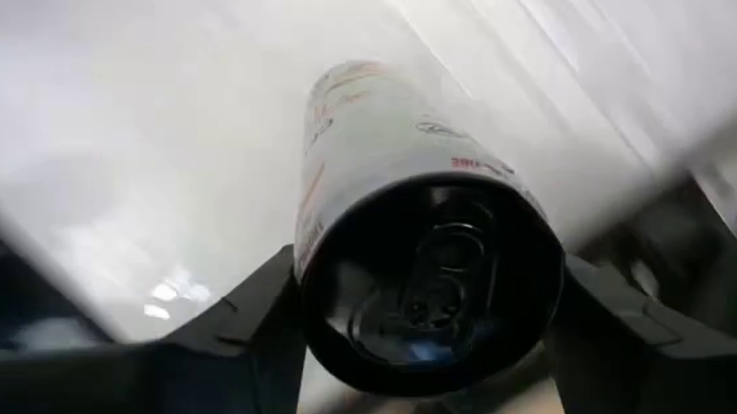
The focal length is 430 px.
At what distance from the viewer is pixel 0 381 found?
0.036 m

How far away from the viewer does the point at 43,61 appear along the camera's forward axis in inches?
11.93

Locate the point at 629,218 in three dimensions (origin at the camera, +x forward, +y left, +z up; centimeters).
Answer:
(27.2, -17.1, -0.8)

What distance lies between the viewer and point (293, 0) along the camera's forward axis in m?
0.273

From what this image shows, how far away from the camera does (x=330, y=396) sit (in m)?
0.355

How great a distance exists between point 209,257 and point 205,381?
11.71 inches

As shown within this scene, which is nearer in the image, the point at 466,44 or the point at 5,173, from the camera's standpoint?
the point at 466,44

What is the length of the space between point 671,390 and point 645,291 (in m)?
0.252

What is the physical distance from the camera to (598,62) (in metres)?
0.263

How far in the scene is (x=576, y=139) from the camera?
27.8cm

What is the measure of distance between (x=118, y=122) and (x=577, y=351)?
32.8 cm

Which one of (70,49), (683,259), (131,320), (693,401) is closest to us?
(693,401)

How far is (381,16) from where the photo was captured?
0.887 ft

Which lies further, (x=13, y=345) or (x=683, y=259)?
(x=13, y=345)

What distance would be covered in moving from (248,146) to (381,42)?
117 millimetres

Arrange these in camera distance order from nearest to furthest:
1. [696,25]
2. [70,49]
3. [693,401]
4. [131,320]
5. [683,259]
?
1. [693,401]
2. [683,259]
3. [696,25]
4. [70,49]
5. [131,320]

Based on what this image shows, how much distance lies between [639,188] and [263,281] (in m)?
0.288

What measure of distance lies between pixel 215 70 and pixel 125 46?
0.064 m

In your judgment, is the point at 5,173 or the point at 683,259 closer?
the point at 683,259

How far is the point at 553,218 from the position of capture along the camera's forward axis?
11.62 inches

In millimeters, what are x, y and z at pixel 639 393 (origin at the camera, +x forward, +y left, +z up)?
(66, -43, -30)

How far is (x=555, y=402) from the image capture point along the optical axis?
32.2 cm

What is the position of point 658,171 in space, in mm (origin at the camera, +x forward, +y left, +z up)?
(278, -196, 24)
